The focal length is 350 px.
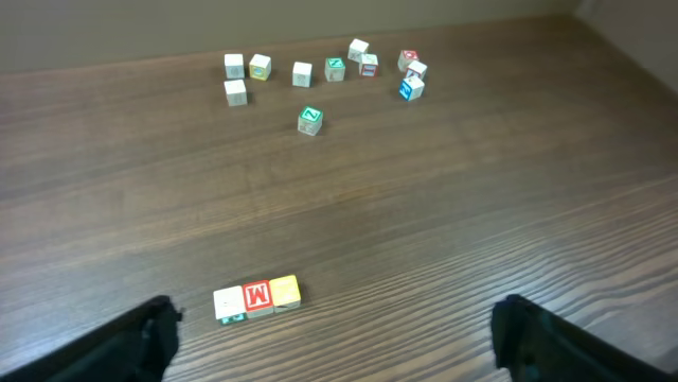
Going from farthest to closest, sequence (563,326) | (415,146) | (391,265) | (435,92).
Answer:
(435,92), (415,146), (391,265), (563,326)

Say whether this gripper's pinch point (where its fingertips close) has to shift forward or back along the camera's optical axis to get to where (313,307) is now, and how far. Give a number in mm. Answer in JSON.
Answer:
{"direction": "forward", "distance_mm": 306}

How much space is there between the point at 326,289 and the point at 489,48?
0.66 m

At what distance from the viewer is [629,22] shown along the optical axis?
83.9cm

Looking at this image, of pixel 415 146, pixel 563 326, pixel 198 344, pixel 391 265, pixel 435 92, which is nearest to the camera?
pixel 563 326

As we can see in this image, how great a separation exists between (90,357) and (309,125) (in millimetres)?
488

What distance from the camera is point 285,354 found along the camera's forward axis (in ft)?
1.21

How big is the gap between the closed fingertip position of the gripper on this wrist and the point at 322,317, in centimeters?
32.0

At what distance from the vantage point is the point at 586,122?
26.04 inches

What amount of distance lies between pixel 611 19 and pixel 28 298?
1.28 meters

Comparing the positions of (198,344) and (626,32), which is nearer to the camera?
(198,344)

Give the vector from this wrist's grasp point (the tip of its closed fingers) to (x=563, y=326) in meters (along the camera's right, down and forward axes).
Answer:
(0.048, -0.005, -0.023)

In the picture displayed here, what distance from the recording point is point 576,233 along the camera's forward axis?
1.669ft

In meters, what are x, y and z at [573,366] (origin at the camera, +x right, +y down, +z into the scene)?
(0.046, 0.034, 0.067)

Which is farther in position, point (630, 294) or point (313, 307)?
point (630, 294)

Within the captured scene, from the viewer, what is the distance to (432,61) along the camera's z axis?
27.80 inches

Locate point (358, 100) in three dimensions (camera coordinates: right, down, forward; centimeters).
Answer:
(3.2, -16.2, 60.6)

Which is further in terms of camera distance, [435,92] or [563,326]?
[435,92]

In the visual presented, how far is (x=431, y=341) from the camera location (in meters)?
0.40

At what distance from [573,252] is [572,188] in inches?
4.88

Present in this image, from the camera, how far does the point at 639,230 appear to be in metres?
0.53

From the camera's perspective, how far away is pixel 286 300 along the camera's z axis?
372mm

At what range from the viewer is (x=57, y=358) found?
0.06m

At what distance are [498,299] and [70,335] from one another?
48.8 cm

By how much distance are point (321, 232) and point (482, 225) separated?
0.765 feet

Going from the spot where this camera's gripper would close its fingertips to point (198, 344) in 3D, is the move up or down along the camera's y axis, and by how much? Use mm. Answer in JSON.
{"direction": "down", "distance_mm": 128}

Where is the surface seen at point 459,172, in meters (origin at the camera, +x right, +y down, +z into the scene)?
(0.189, -0.031, 0.546)
